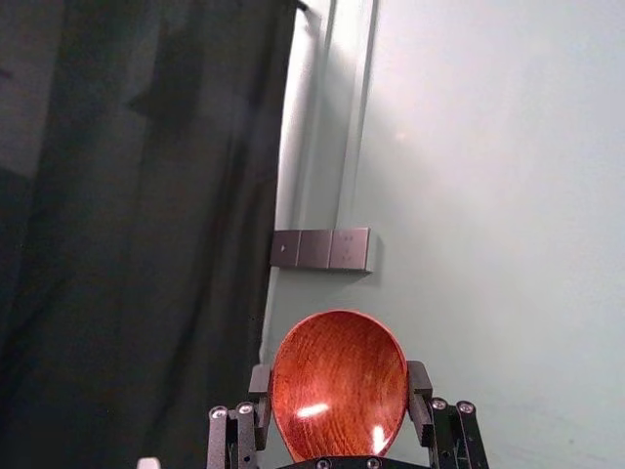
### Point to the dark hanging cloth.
(138, 195)

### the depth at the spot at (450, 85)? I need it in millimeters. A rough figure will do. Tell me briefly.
768 mm, roughly.

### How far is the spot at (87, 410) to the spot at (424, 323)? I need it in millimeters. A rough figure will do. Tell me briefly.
Approximately 626 mm.

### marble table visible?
no

